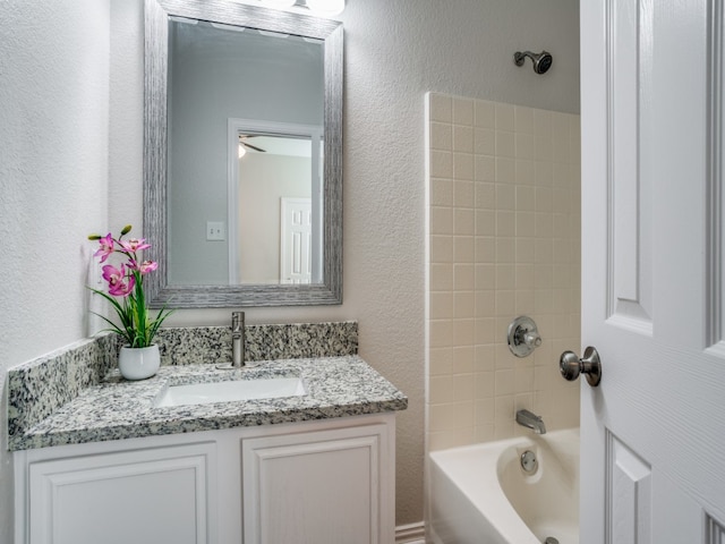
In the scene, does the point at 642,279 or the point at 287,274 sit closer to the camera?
the point at 642,279

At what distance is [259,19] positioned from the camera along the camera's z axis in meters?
1.37

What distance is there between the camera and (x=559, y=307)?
169 centimetres

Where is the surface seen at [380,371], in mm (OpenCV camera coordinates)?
(66, 375, 1496)

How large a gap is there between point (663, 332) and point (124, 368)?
124 cm

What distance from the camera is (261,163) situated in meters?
1.37

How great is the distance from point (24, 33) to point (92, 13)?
38cm

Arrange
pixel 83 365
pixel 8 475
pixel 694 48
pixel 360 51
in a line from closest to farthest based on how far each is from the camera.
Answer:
pixel 694 48
pixel 8 475
pixel 83 365
pixel 360 51

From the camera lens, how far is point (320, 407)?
3.09 feet

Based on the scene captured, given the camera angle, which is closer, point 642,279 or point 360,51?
point 642,279

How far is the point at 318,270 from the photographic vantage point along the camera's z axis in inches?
56.3

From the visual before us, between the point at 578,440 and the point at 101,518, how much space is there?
163cm

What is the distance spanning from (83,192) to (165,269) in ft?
1.04

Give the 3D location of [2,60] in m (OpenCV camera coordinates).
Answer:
(-0.70, -0.41, 0.78)

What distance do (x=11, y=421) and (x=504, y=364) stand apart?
59.5 inches

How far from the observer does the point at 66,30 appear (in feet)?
3.28

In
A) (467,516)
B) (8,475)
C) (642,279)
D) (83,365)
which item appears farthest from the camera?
(467,516)

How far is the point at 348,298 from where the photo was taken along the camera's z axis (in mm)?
1460

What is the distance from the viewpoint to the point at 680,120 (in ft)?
1.51

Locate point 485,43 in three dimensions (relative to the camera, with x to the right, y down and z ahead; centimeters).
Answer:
(50, -94, 162)

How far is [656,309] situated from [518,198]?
1.19m

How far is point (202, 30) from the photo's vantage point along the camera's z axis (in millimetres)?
1330

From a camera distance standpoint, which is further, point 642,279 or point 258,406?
point 258,406
